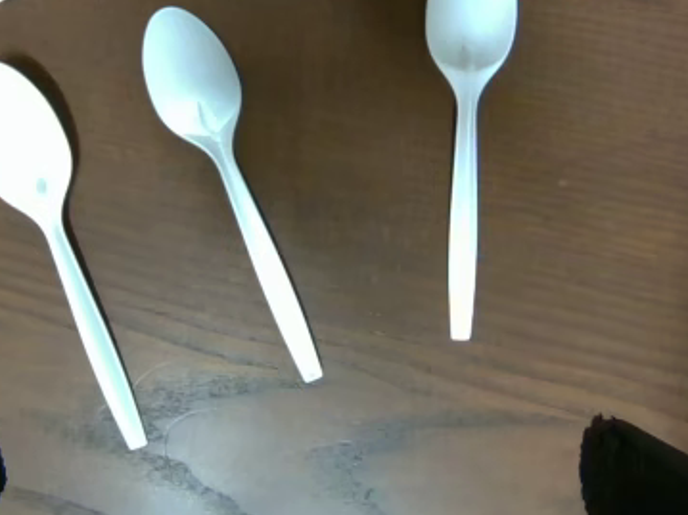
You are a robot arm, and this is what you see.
Q1. From the camera's view, which way, right or left, would the gripper need to slide to meet the white handle at 89,318?
A1. left

Q2. Where would you grab the white handle at 89,318, its left or right side, to pull it out toward the nearest side edge of the image?
A2. left

